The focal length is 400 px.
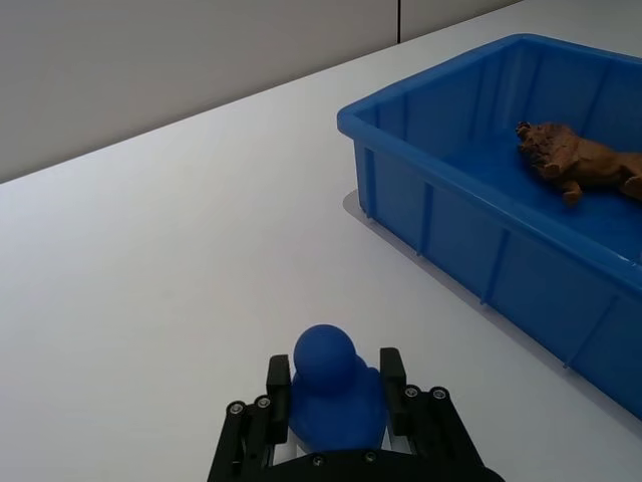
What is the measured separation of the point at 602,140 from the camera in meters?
0.27

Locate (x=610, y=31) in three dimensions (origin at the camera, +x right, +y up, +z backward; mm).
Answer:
(335, 236, -456)

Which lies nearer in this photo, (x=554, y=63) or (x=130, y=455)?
(x=130, y=455)

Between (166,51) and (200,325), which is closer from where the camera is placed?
(200,325)

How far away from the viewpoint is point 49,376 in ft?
0.65

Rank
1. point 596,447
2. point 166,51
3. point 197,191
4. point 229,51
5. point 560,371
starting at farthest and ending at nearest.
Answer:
1. point 229,51
2. point 166,51
3. point 197,191
4. point 560,371
5. point 596,447

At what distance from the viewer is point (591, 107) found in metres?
0.27

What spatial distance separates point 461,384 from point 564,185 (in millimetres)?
153

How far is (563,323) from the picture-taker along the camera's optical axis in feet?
0.55

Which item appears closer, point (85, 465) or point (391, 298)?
point (85, 465)

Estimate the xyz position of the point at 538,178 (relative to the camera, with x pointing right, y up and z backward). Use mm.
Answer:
(148, 39, -270)

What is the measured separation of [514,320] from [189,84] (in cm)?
36.6

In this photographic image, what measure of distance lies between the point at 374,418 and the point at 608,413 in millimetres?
100

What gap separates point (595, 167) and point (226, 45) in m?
0.35

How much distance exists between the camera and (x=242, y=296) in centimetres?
22.5

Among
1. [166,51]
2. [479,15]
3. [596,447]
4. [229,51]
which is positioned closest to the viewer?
[596,447]

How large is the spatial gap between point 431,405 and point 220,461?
7.7cm

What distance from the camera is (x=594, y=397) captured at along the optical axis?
0.557 ft

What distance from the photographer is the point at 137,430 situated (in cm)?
17.3

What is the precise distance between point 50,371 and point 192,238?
106 mm

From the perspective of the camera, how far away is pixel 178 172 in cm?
32.5

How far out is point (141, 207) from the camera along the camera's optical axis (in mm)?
294

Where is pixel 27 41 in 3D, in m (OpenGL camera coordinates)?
(-0.239, 0.156, -0.317)
